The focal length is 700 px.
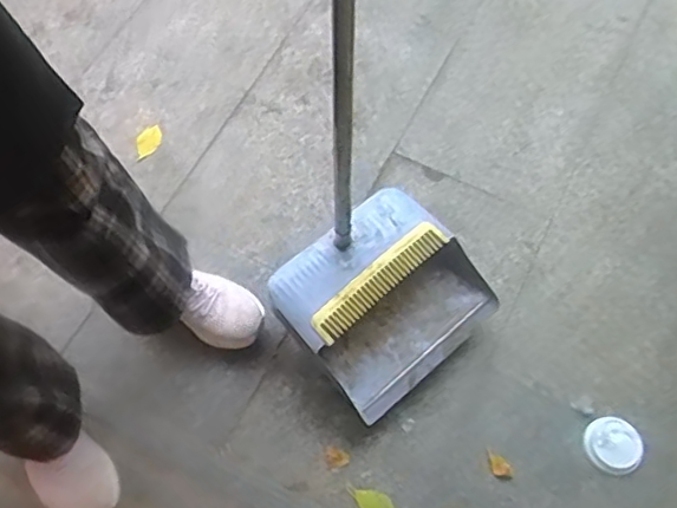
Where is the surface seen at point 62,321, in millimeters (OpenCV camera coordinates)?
(-461, 113, 1150)

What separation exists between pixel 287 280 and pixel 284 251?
7.31 inches

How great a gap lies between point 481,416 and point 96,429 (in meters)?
0.60

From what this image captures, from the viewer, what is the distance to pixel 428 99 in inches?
53.30

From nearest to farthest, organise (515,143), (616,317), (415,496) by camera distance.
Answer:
1. (415,496)
2. (616,317)
3. (515,143)

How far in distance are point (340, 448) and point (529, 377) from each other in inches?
12.86

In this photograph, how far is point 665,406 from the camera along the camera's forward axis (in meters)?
1.12

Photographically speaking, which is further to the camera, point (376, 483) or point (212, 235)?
point (212, 235)

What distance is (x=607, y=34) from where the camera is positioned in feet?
4.42

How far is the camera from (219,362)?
1124 millimetres

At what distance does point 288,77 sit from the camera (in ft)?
4.45

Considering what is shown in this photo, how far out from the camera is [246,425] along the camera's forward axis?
1.08 m

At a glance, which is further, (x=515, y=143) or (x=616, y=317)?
(x=515, y=143)

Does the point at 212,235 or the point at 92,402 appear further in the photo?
the point at 212,235

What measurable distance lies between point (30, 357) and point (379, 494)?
532mm

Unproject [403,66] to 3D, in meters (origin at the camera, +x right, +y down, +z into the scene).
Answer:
(0.126, -0.365, 1.383)

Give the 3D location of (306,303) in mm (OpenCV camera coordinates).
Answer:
(-46, 71, 1004)

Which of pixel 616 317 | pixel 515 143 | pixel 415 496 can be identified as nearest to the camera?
pixel 415 496

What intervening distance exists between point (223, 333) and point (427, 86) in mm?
641

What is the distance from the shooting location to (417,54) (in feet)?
4.58

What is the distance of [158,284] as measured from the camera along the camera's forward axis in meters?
0.92

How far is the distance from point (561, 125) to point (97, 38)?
0.92 m

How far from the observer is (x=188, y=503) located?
1029mm
